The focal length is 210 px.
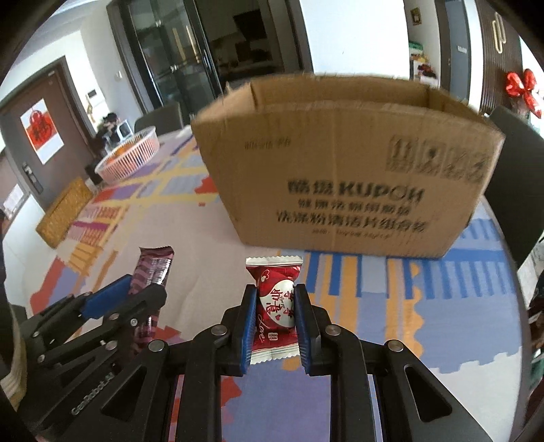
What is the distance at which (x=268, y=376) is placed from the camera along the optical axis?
14.9cm

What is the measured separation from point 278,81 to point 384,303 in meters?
0.271

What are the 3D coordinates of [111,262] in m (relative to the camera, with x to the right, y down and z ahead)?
(-0.285, 0.050, 0.280)

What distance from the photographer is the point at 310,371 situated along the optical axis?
0.062m

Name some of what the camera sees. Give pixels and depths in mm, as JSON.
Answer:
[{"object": "red-and-white wrapped candy", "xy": [273, 306], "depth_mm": 100}, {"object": "maroon bar", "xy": [153, 268], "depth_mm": 140}, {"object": "open cardboard box", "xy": [340, 169], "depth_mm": 131}]

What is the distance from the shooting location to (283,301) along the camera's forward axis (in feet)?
0.331

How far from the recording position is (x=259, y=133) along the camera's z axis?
0.409 ft

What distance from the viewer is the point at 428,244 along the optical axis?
16.3cm

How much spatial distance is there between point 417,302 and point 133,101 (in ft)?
7.616

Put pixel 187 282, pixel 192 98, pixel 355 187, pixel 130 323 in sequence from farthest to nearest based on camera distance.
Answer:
pixel 192 98
pixel 187 282
pixel 355 187
pixel 130 323

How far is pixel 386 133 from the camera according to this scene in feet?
0.329

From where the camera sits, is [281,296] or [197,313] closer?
[281,296]

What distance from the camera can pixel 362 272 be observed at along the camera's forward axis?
0.640 feet

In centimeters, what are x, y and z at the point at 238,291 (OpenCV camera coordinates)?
(-3.8, 5.9, 20.9)

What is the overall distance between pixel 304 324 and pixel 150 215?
14.22 inches

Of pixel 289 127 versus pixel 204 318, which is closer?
pixel 289 127

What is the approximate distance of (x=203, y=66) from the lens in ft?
3.790

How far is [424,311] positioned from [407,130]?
0.159 m
